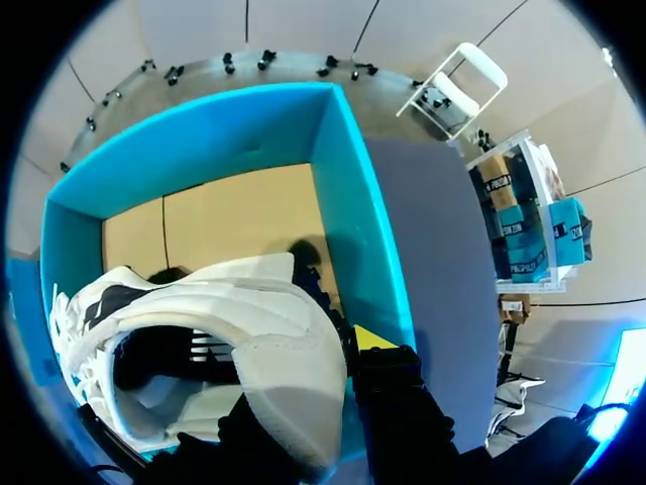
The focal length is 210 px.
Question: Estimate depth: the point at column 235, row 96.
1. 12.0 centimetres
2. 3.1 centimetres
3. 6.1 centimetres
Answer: 1

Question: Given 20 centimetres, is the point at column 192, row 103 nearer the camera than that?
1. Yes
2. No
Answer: 1

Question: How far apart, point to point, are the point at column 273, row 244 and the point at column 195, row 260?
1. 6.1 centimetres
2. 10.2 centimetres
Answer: 2

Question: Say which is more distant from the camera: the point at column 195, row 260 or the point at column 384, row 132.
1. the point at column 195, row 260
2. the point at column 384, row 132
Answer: 2

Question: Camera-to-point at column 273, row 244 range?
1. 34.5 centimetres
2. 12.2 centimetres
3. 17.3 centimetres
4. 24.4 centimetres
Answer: 4

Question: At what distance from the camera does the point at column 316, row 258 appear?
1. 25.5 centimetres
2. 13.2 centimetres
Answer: 1

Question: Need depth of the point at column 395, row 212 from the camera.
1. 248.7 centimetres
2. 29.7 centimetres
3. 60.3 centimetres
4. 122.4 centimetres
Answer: 2

